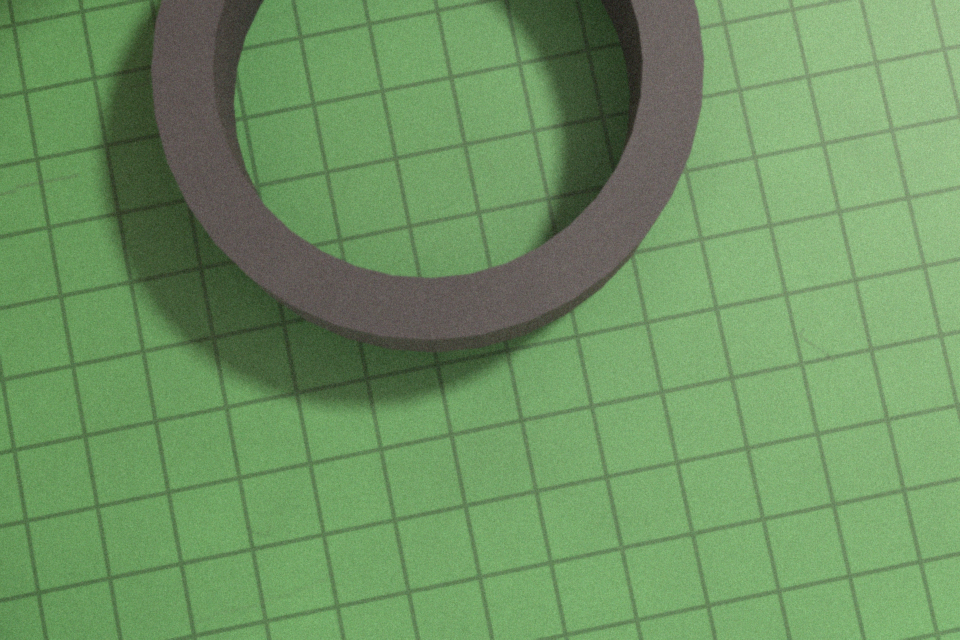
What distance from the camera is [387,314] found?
269mm

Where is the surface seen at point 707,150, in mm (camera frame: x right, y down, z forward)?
(44, -32, 297)

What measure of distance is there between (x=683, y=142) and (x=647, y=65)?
0.050ft

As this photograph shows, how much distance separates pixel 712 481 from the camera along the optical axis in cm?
29.0

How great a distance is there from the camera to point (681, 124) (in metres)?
0.27

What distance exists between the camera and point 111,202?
29.6 centimetres

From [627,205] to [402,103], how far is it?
5.3 cm

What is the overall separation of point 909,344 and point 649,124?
0.221ft

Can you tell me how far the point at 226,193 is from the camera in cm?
27.2

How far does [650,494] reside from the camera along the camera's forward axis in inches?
11.41

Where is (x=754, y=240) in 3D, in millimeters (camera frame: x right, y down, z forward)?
(52, -15, 295)

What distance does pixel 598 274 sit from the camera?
27.0 centimetres

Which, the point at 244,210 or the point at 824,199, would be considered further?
the point at 824,199

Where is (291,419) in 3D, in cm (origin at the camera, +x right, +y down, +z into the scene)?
(-3.5, 1.9, 29.1)

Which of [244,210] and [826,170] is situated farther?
[826,170]

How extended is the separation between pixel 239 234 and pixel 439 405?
0.05 meters

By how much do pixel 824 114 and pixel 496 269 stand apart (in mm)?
75

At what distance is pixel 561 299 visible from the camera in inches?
10.62

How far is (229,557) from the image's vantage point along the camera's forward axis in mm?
289

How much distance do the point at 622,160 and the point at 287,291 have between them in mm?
63
